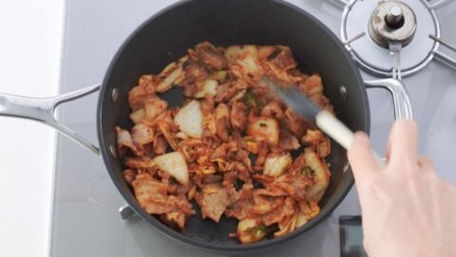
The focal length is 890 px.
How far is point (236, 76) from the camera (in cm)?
99.4
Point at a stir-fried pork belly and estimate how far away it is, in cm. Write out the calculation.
Location: (227, 143)
Opposite edges: (130, 116), (330, 173)
Size in pixels = sqrt((330 - 130)^2 + (173 - 116)^2) = 208 px
Actual size: about 22.5 cm
Distance from the camera = focal length * actual size / size in pixels = 890 * 22.5 / 208 = 96.3 cm
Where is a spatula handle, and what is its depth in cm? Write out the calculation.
Location: (339, 132)
Opposite edges: (316, 114), (384, 166)
Size in pixels = sqrt((384 - 316)^2 + (166 - 114)^2) = 86 px
Actual size: about 7.9 cm
Distance from the camera = focal length * actual size / size in pixels = 890 * 7.9 / 86 = 81.8 cm
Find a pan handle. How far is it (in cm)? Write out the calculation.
Location: (396, 96)
Opposite edges: (379, 79), (412, 118)
Size in pixels = sqrt((412 - 379)^2 + (118 - 79)^2) = 51 px
Actual size: about 5.0 cm
Distance from the camera = focal length * actual size / size in pixels = 890 * 5.0 / 51 = 87.3 cm
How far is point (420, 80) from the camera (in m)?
0.980
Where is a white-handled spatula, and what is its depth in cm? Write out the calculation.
Location: (315, 114)
Opposite edges: (263, 77), (384, 165)
Size in pixels = sqrt((384 - 263)^2 + (165 - 77)^2) = 150 px
Actual size: about 15.2 cm
Distance from the camera = focal length * actual size / size in pixels = 890 * 15.2 / 150 = 90.2 cm
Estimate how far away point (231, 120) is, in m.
0.974
